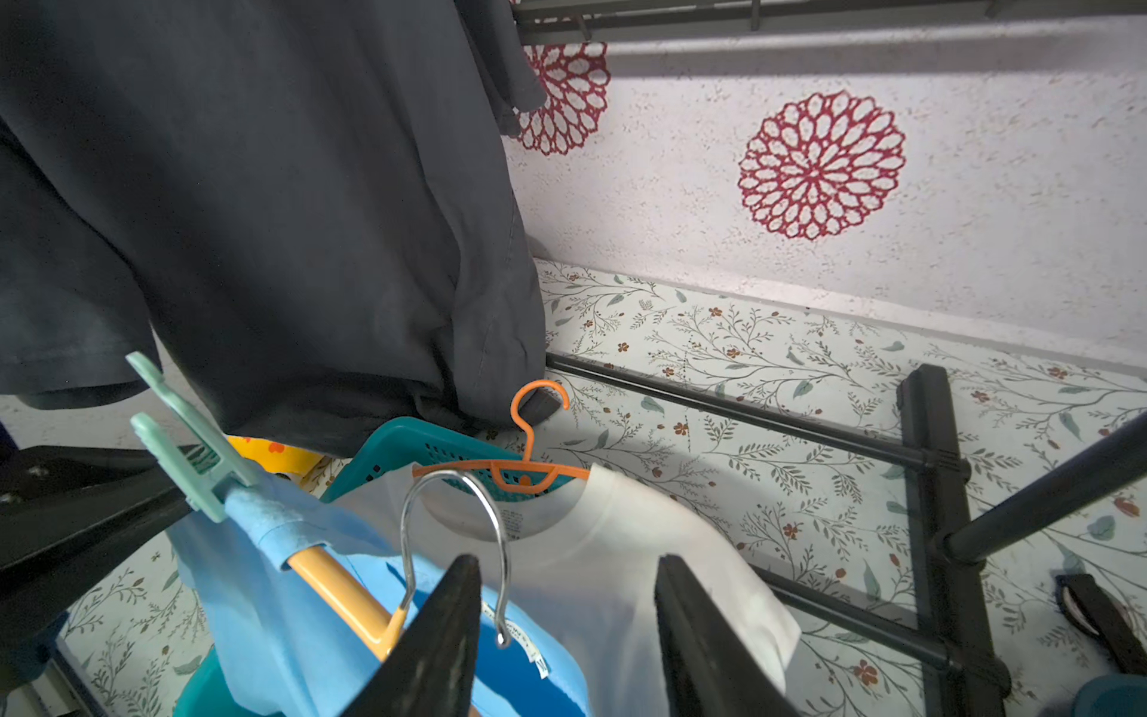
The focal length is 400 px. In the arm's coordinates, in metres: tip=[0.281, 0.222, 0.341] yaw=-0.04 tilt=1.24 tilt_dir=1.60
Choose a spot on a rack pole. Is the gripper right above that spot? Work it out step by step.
Rack pole: at (965, 546)
Spot straight below the gripper: (634, 694)
Gap right in the picture ~ 0.262 m
Gap up in the picture ~ 0.089 m
Picture right, in the arm's axes = (cos(yaw), sin(yaw)) = (cos(-0.04), sin(-0.04)) = (0.999, -0.040)
Picture up, in the arm's axes = (-sin(yaw), cos(yaw)) = (0.040, 0.999)
Move = gap right * picture right + gap up * picture up = 0.262 * (0.999, -0.040) + 0.089 * (0.040, 0.999) = (0.265, 0.078) m
New position = tip + move = (0.281, 0.222) + (0.265, 0.078) = (0.546, 0.300) m
Distance to move = sqrt(0.265**2 + 0.078**2) = 0.276 m
Lined up (within 0.02 m)? 0.276 >= 0.02, so no
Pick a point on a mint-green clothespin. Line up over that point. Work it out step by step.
Mint-green clothespin: at (212, 464)
Spot straight below the gripper: (634, 694)
Gap right in the picture ~ -0.167 m
Gap up in the picture ~ 0.058 m
Picture right, in the arm's axes = (cos(yaw), sin(yaw)) = (cos(-0.04), sin(-0.04)) = (0.999, -0.040)
Picture up, in the arm's axes = (-sin(yaw), cos(yaw)) = (0.040, 0.999)
Move = gap right * picture right + gap up * picture up = -0.167 * (0.999, -0.040) + 0.058 * (0.040, 0.999) = (-0.165, 0.065) m
New position = tip + move = (0.281, 0.222) + (-0.165, 0.065) = (0.116, 0.287) m
Distance to move = sqrt((-0.165)**2 + 0.065**2) = 0.177 m
Lined up before the move (within 0.02 m)? 0.177 >= 0.02, so no
